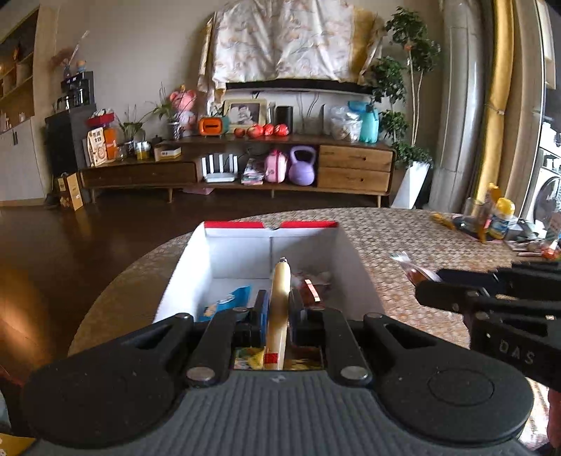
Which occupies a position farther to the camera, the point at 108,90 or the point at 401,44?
the point at 108,90

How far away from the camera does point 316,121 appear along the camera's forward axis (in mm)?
1820

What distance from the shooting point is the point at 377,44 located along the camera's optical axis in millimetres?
1351

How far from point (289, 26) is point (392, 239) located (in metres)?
1.611

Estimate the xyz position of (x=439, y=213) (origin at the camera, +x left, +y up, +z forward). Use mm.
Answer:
(-478, 62, 670)

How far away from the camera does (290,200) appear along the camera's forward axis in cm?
187.7

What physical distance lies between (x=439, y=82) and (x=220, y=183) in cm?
177.1

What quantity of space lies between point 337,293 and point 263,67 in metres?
1.728

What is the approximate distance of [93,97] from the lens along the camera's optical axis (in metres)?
1.713

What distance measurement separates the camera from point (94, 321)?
31.6 cm

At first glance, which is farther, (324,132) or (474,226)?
(324,132)

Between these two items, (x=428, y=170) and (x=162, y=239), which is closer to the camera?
(x=162, y=239)

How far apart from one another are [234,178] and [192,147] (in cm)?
39.2

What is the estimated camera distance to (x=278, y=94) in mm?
1734

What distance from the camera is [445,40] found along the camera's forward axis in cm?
114.2

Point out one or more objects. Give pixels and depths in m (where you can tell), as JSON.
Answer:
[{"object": "box", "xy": [242, 253], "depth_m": 0.400}, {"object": "reddish packet", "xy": [310, 288]}, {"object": "blue packet", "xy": [226, 302]}, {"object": "cream sausage stick", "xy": [281, 281]}]

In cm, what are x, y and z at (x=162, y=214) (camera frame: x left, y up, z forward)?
(81.9, 13.5, 172.3)

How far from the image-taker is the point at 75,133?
160.7 cm
